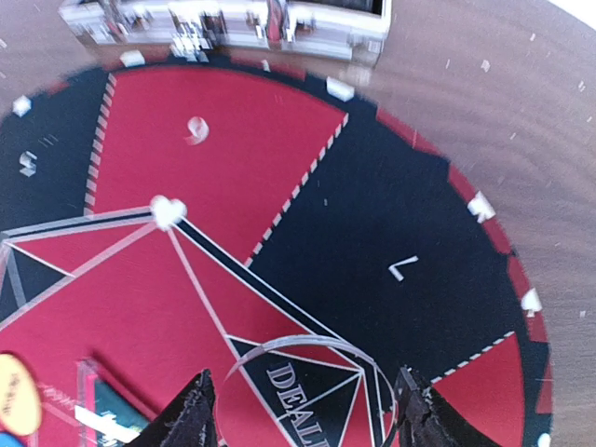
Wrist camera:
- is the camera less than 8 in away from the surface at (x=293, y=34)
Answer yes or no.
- Yes.
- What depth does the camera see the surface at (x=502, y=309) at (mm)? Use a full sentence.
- Looking through the camera, the surface at (x=502, y=309) is about 133 mm away.
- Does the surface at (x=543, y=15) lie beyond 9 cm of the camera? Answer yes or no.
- Yes.
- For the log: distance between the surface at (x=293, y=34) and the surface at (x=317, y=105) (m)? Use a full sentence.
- In the real scene, the surface at (x=293, y=34) and the surface at (x=317, y=105) are separated by 0.038 m, point to point.
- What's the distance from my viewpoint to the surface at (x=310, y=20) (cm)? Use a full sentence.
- The camera sees the surface at (x=310, y=20) at a depth of 13.4 cm.
